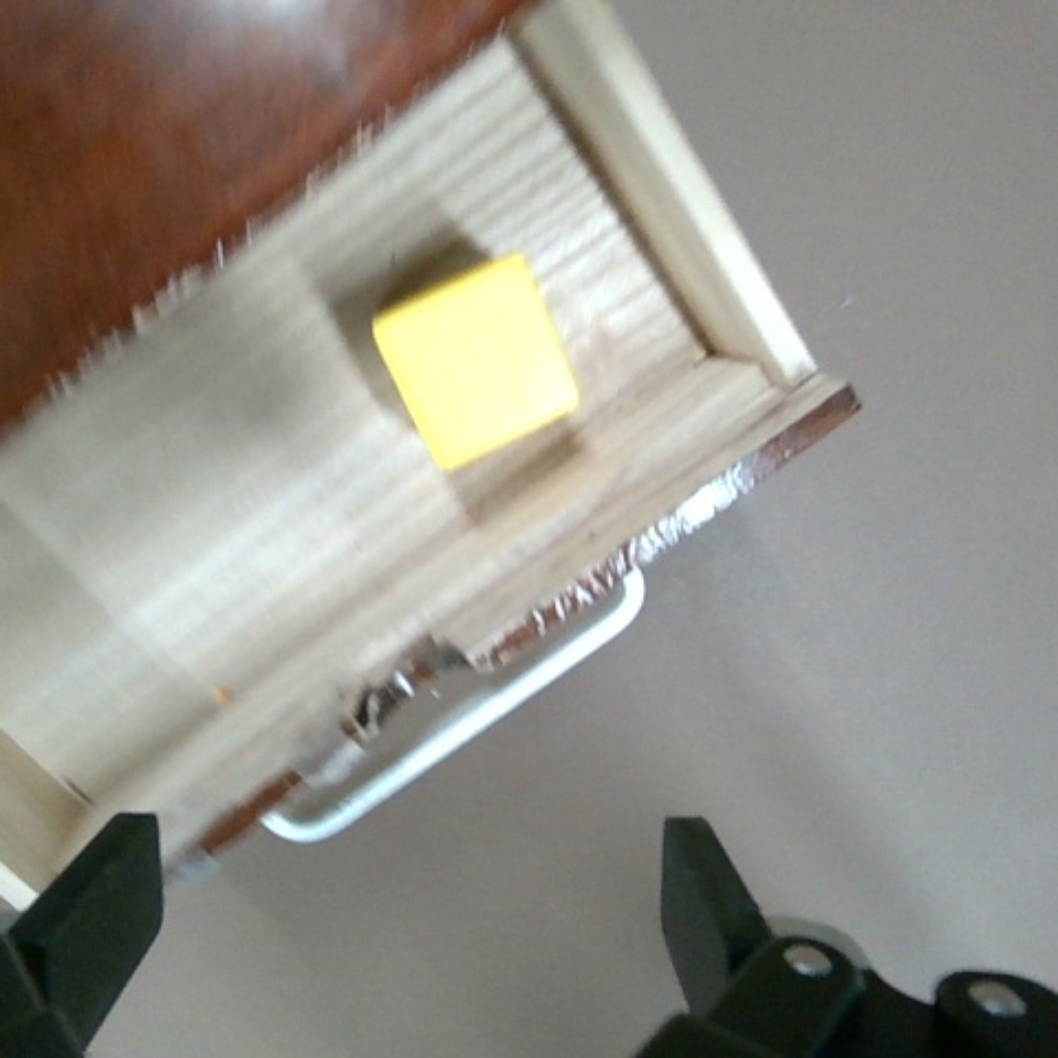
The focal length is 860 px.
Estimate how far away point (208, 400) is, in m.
0.299
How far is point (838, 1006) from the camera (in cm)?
9.6
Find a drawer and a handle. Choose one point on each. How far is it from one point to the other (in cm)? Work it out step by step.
Drawer: pixel (153, 607), depth: about 31.6 cm
Handle: pixel (318, 816), depth: about 33.8 cm
Offset across the image: about 10.2 cm
Depth offset = 33.8 - 31.6 = 2.2 cm
Distance = sqrt(offset across the image^2 + depth offset^2) = sqrt(10.2^2 + 2.2^2) = 10.4 cm
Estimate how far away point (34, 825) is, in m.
0.303
